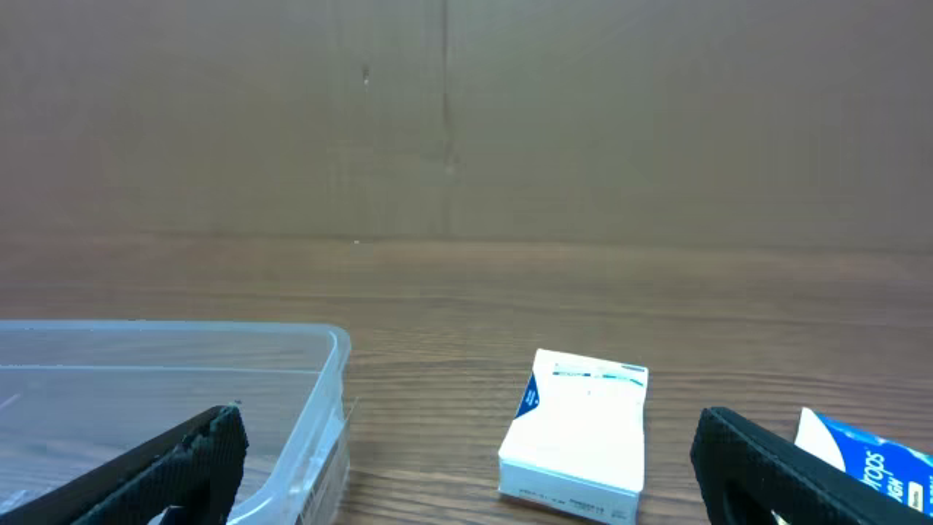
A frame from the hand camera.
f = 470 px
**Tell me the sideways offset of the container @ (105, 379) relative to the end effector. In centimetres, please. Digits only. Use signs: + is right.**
-24.9

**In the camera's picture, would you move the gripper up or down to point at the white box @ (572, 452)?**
down

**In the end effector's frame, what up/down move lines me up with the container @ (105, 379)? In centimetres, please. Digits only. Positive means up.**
-13.9

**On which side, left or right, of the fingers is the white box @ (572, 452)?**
right

